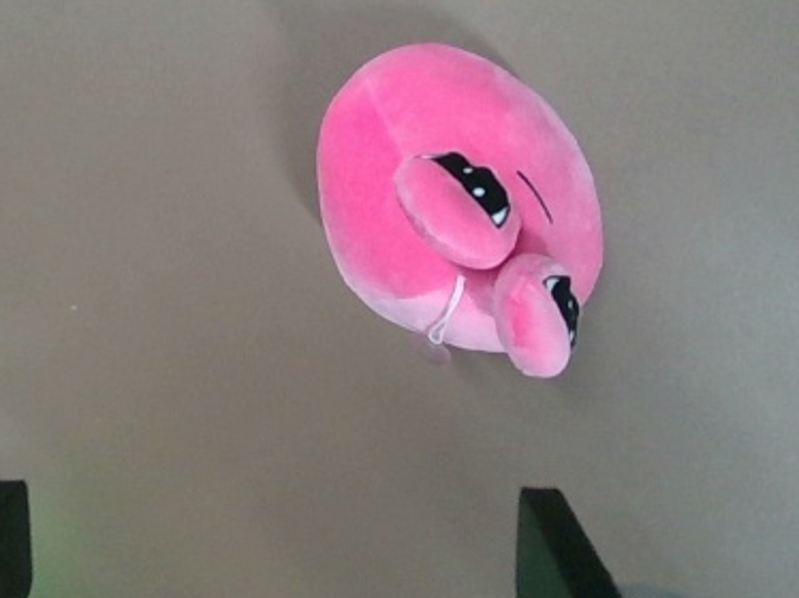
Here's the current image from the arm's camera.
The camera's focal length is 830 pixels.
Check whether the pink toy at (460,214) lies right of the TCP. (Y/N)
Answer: Y
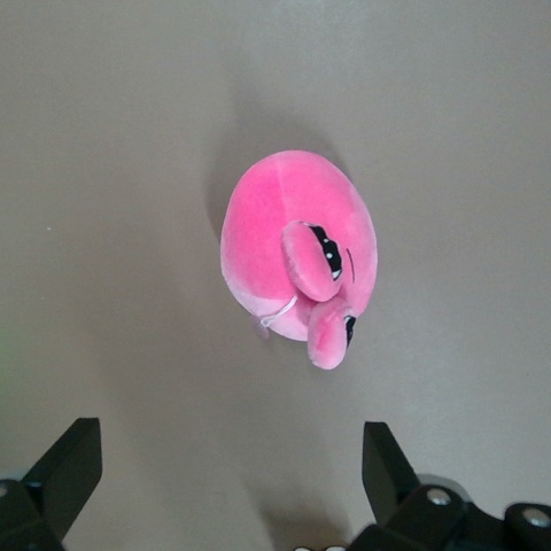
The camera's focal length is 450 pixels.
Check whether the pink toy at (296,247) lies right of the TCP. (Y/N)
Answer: Y
